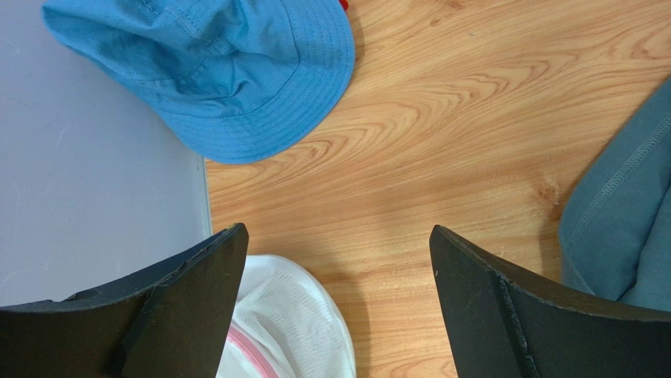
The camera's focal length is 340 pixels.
Lateral offset direction of the cloth at pixel (616, 217) relative to the TCP: left or right?
right

How far does the blue hat at pixel (236, 66) sit from the gripper fingertips in millimetres?
249

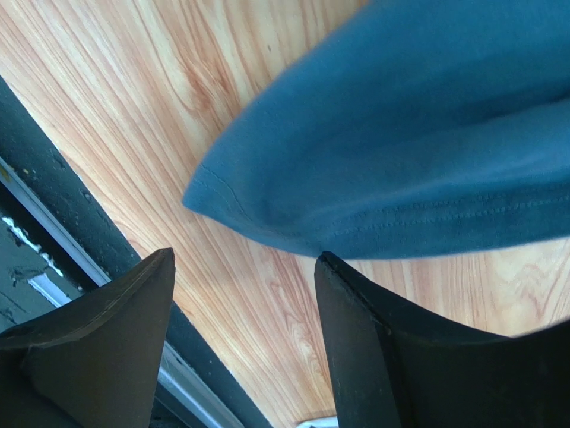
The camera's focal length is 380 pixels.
Lateral offset direction of the cloth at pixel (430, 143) relative to the TCP: left or right?
right

